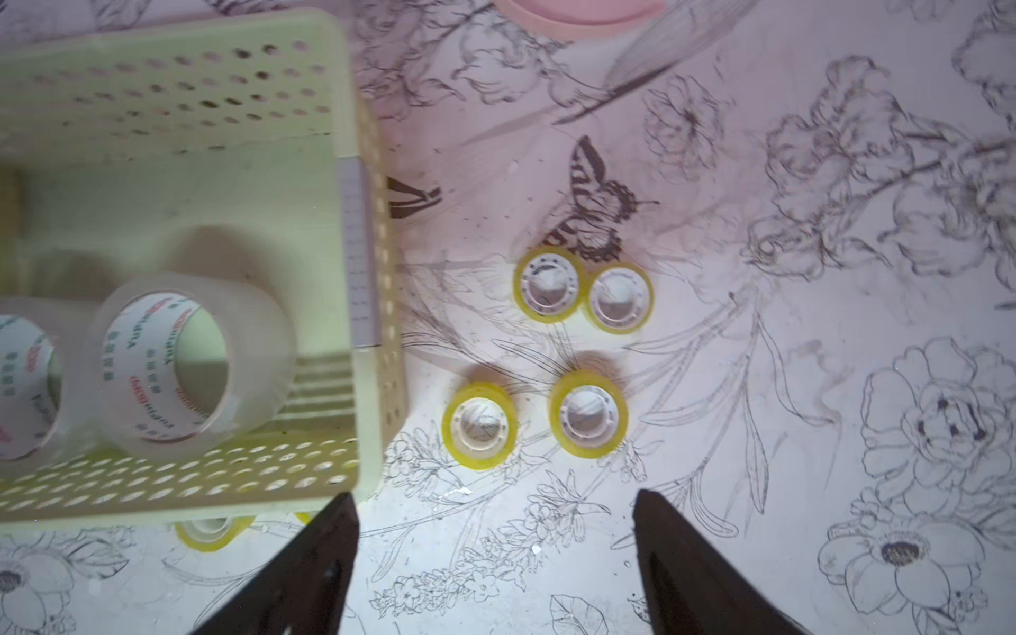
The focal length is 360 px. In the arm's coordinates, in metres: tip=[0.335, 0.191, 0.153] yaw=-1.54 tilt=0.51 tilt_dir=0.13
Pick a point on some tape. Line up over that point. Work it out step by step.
Tape: pixel (587, 400)
Going straight down, the gripper lands at: (510, 407)
Error right in the image ≈ 0.051 m
Error up in the image ≈ 0.001 m
Image right, in the arm's axes = (cos(yaw), sin(yaw)) = (cos(-1.54), sin(-1.54)) = (0.031, -1.000)
Image up, in the arm's axes = (-sin(yaw), cos(yaw)) = (1.000, 0.031)
Move = error right × image right + error up × image up = 0.051 × (0.031, -1.000) + 0.001 × (1.000, 0.031) = (0.003, -0.051) m
Target = tip + move = (0.335, 0.191) + (0.003, -0.051) = (0.338, 0.140) m
Distance to move = √(0.003² + (-0.051)²) = 0.051 m
Lined up already (within 0.02 m)? 0.051 ≥ 0.02, so no
